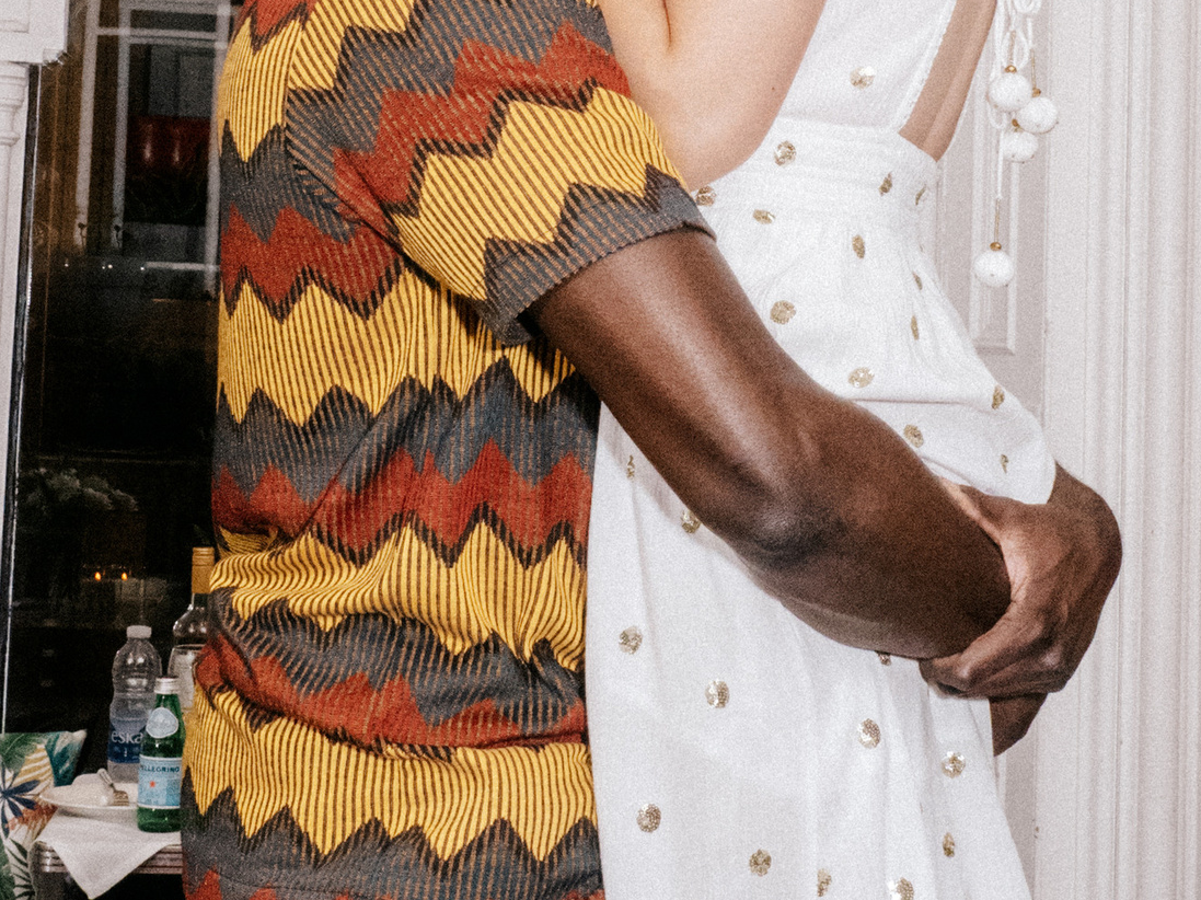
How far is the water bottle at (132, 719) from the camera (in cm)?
335.1
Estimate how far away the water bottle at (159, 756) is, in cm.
320.5
